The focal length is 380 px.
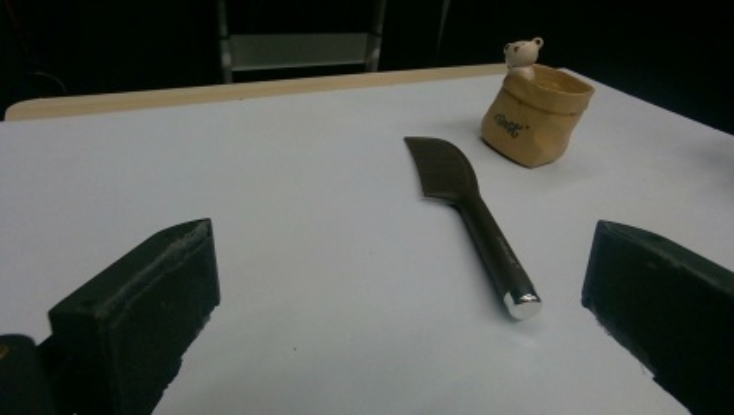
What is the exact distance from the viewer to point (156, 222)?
241 millimetres

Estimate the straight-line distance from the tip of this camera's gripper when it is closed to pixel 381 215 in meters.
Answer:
0.17

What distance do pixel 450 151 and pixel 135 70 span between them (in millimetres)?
1500

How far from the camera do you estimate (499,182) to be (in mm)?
340

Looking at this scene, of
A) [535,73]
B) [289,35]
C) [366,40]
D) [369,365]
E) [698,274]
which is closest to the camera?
[698,274]

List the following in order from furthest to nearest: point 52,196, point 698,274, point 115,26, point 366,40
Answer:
point 366,40, point 115,26, point 52,196, point 698,274

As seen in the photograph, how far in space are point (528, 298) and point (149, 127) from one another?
12.99 inches

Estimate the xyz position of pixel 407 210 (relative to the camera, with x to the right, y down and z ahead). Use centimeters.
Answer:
(3.1, 0.2, 28.9)

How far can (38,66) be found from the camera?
128.7cm

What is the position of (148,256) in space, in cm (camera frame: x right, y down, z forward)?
(-4.0, 0.9, 6.8)

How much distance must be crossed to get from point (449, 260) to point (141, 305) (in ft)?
0.70

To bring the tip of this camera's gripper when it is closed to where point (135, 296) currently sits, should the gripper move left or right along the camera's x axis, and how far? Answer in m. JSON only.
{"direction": "left", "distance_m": 0.047}

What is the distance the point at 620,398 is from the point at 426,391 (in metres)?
0.10

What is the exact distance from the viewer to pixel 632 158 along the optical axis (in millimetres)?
420

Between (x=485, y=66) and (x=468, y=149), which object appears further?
(x=485, y=66)

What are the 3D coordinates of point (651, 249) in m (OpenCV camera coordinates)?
(0.055, 0.008, 0.072)

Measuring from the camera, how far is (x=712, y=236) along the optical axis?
320mm

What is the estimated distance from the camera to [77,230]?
0.23 meters

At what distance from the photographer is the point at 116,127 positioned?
32.2cm

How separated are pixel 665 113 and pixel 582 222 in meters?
0.40

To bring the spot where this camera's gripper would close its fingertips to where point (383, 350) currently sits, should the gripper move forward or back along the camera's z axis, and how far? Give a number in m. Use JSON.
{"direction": "forward", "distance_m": 0.080}

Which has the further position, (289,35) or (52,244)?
(289,35)

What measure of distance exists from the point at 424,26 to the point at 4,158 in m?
1.83

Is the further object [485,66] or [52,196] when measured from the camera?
[485,66]

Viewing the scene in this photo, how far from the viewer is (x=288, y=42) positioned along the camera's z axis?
171.4 centimetres

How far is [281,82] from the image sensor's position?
0.51 m

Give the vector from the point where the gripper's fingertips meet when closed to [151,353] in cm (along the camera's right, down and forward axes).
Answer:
(-4.7, 1.8, -5.0)
